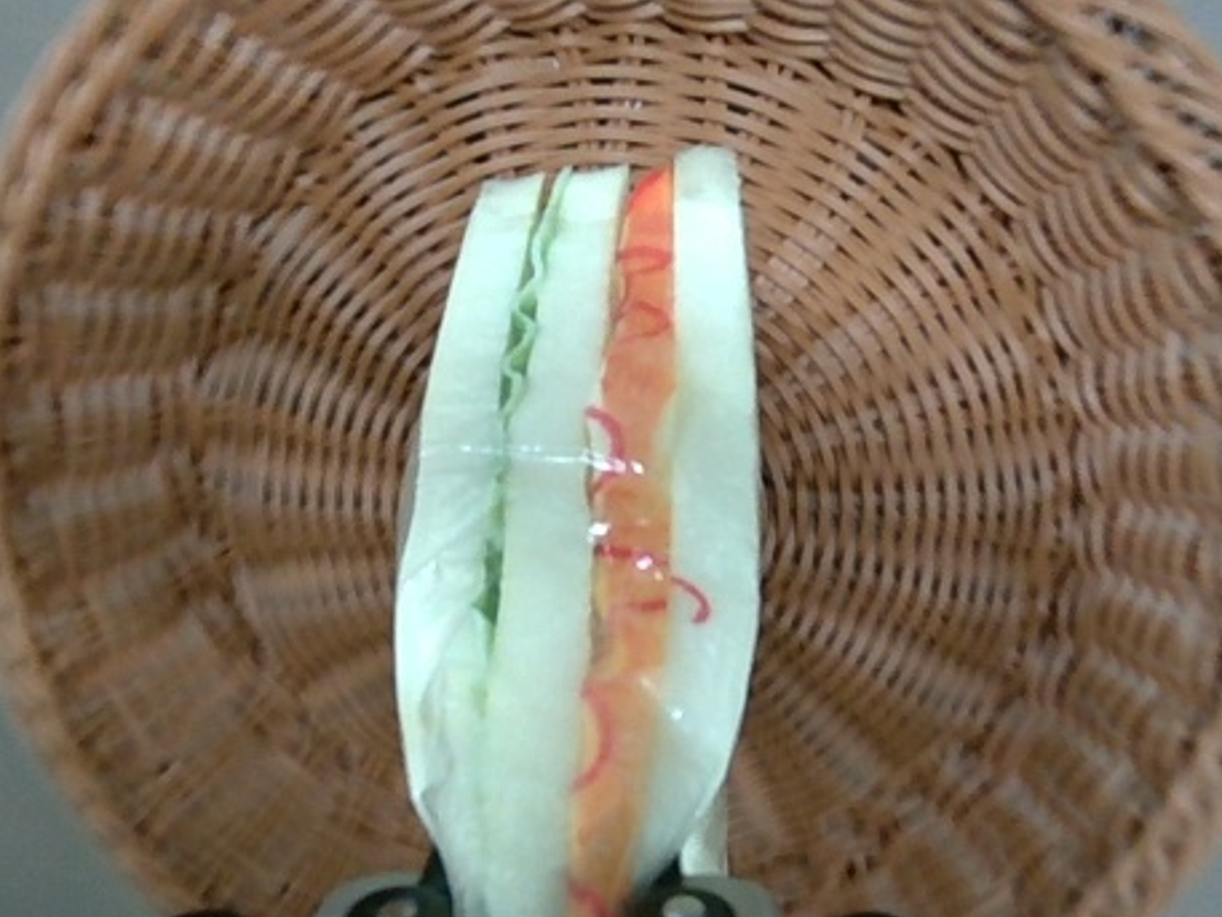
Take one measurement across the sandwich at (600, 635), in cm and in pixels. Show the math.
True size ~ 4.8 cm
Opposite edges: (394, 630), (755, 640)
Size in the image = sqrt((755 - 394)**2 + (640 - 630)**2) = 361 px
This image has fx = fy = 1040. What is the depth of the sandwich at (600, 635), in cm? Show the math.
Distance from the camera = focal length * true size / size in the image = 1040 * 4.8 / 361 = 13.8 cm
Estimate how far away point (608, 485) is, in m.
0.147
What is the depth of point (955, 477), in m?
0.248
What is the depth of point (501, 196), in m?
0.182
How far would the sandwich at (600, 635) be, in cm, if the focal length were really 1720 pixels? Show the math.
Distance from the camera = focal length * true size / size in the image = 1720 * 4.8 / 361 = 22.9 cm
